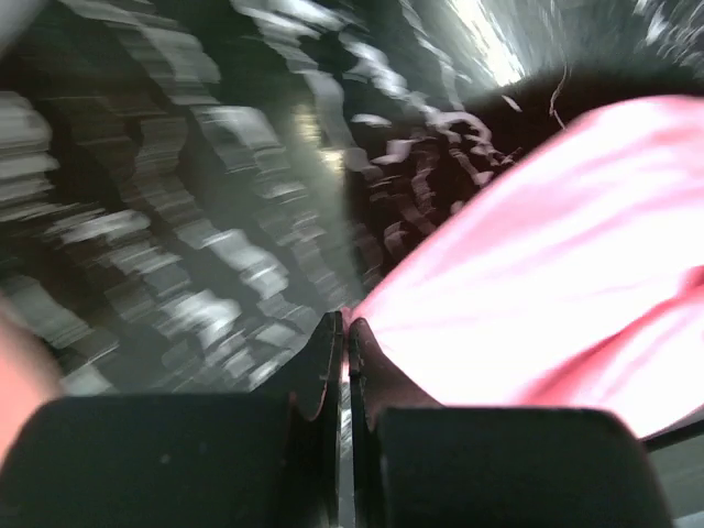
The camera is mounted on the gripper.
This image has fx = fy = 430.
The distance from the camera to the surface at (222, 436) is 1.2 inches.
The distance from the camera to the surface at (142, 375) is 12.5 inches.
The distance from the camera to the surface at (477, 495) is 1.2 inches.
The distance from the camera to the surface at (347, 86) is 8.2 inches.
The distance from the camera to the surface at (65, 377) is 12.6 inches.
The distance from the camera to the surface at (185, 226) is 9.9 inches.
